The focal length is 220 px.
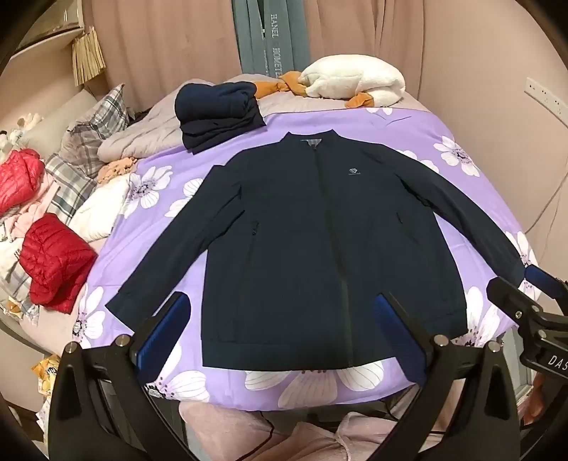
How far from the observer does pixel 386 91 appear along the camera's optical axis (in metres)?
0.712

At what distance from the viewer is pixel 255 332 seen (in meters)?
0.315

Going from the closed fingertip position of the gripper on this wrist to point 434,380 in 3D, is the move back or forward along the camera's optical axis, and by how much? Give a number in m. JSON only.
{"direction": "back", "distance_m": 0.085}

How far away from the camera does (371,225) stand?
422 millimetres

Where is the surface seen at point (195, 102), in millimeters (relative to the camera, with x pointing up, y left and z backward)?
(467, 322, -639)

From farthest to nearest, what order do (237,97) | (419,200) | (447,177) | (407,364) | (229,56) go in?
(229,56)
(237,97)
(447,177)
(419,200)
(407,364)

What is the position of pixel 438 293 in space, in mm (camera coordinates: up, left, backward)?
(-111, -279, -312)

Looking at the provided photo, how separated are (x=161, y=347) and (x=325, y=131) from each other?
0.788 metres

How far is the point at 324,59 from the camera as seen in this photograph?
72.9cm

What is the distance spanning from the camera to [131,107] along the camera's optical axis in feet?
3.647

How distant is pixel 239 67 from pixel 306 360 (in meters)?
1.514

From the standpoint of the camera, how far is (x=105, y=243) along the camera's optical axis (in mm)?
469

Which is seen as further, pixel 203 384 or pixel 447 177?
pixel 447 177

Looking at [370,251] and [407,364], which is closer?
[407,364]

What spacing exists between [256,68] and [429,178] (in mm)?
1248

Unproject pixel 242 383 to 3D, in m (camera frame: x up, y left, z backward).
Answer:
(-0.231, 0.063, -0.271)

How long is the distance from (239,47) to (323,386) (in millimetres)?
1576

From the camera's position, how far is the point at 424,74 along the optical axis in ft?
3.345

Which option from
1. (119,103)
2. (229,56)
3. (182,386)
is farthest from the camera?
(229,56)

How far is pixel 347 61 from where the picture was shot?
0.683 metres

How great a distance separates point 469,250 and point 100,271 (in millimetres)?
908

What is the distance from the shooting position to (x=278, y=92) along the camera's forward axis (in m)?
0.900

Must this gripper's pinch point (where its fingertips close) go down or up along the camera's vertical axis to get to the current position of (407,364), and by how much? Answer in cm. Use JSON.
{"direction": "down", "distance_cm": 2.0}

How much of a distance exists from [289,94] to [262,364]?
100.5 cm

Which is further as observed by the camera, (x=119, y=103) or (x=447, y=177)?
(x=119, y=103)

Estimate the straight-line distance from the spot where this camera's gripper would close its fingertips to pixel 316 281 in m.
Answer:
0.240

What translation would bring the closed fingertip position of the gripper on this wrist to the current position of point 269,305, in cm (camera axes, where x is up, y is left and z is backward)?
(-8.5, 2.3, -21.0)
